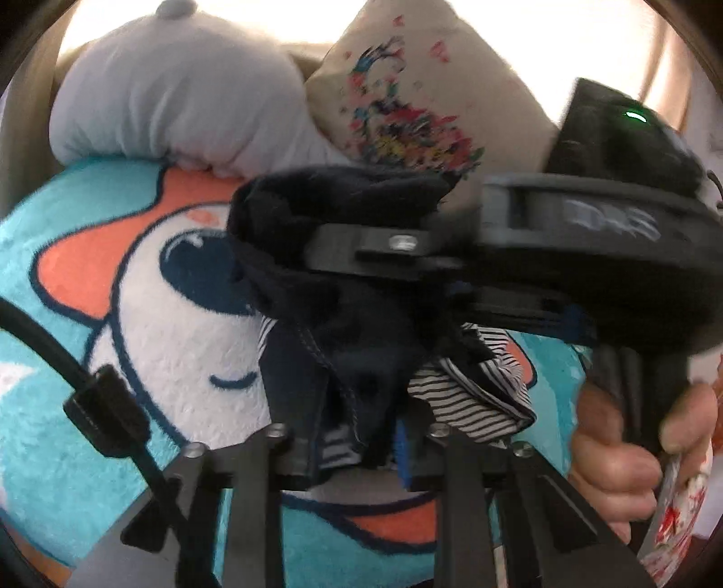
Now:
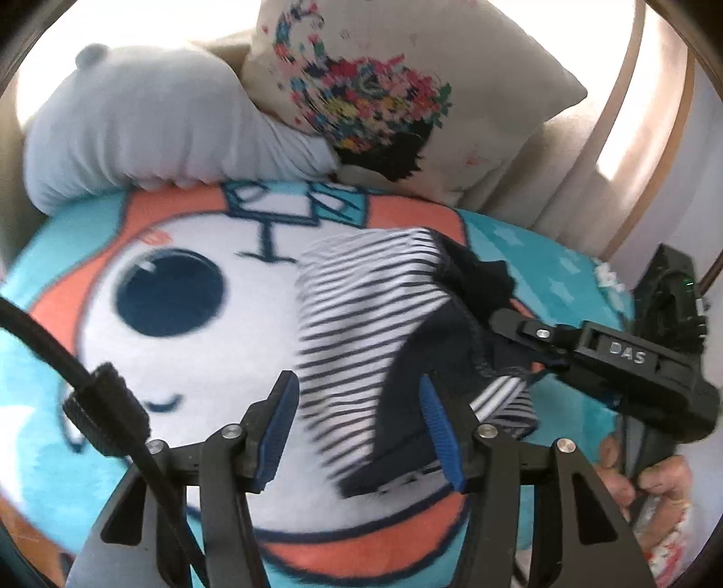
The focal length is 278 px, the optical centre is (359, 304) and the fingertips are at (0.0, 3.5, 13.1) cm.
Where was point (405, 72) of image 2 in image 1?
[453, 130]
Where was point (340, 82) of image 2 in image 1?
[399, 124]
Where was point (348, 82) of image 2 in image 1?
[406, 125]
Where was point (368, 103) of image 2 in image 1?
[417, 147]
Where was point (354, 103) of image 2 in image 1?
[405, 145]
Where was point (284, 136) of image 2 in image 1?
[332, 156]
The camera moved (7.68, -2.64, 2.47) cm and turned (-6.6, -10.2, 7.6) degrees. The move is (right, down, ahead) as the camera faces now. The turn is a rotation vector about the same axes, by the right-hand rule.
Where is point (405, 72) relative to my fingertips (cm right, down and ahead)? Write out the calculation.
In image 1: (453, 130)
Lens distortion: too large to triangulate
Depth ≈ 18.4 cm
Right of the camera ≈ 4.1 cm
Down from the camera ≈ -21.0 cm
Offset = (right, down, depth) − fingertips = (4.1, -21.0, 18.4) − (0.0, 3.5, 13.1) = (4.1, -24.5, 5.3) cm
Between the fingers? no
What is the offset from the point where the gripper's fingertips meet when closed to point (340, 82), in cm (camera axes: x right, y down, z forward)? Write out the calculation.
In image 1: (399, 124)
Lens distortion: too large to triangulate
Depth ≈ 19.9 cm
Right of the camera ≈ -1.8 cm
Down from the camera ≈ -20.8 cm
Offset = (right, down, depth) − fingertips = (-1.8, -20.8, 19.9) − (0.0, 3.5, 13.1) = (-1.8, -24.3, 6.8) cm
Between the fingers? no
